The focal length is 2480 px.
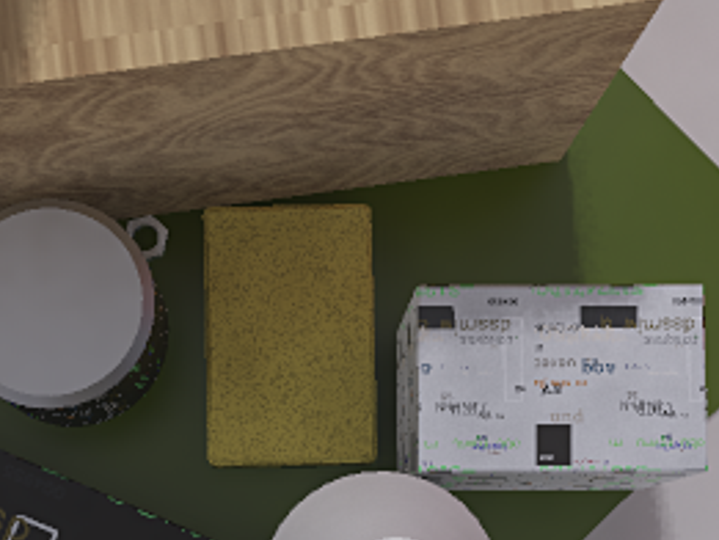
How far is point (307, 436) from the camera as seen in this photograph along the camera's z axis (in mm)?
941

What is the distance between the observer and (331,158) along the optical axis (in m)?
0.906

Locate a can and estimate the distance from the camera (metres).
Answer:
[56, 312], 0.862 metres

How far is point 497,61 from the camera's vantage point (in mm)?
773

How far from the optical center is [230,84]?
29.47 inches

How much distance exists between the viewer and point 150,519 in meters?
0.921

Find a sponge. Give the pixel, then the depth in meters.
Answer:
[290, 337], 0.946 meters
